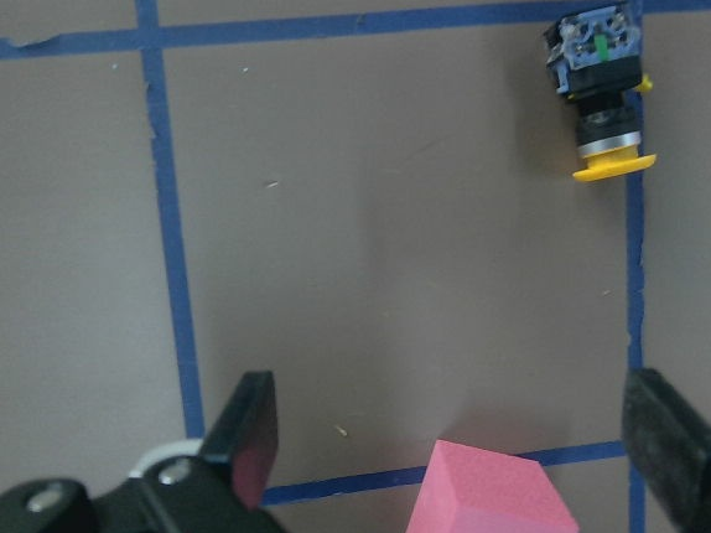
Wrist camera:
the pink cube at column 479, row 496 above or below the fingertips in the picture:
Below
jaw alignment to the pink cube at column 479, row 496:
Right 0.8 inches, then down 3.8 inches
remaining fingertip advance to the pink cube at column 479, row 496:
3.6 inches
